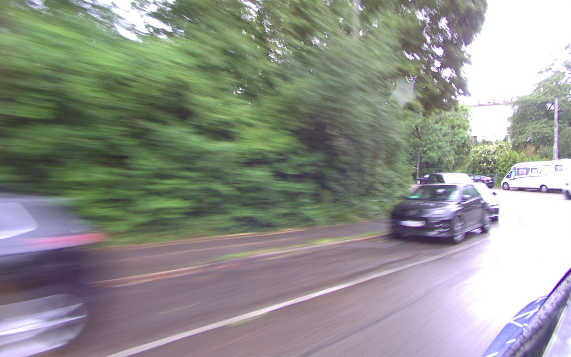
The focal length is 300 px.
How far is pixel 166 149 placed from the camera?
6.74m

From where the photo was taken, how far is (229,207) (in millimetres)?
7408

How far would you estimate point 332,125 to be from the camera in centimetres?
858

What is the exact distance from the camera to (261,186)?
8013 mm

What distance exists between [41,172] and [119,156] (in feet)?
4.68

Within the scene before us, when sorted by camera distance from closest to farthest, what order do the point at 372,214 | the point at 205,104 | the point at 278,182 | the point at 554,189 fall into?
the point at 205,104, the point at 278,182, the point at 372,214, the point at 554,189

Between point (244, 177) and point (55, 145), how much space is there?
3893 millimetres

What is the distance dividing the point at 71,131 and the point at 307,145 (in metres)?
5.92

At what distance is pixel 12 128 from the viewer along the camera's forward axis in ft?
17.3

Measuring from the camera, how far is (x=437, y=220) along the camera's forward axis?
725cm

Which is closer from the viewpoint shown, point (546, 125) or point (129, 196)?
point (129, 196)

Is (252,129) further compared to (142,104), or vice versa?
(252,129)

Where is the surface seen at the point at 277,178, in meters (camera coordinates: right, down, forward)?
(-0.12, 0.10, 8.77)

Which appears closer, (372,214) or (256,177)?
(256,177)

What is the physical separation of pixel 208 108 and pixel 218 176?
167cm

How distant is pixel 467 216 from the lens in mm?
7793

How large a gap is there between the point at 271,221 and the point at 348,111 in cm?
353

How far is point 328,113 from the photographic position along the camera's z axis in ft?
25.3

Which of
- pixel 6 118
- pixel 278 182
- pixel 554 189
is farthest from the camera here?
pixel 554 189

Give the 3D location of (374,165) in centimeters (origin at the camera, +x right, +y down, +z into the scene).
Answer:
(373, -37, 1190)

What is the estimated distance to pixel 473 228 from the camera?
8.01 meters

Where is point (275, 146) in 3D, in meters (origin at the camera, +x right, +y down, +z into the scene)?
(-0.17, -0.73, 7.81)

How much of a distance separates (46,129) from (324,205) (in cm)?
721
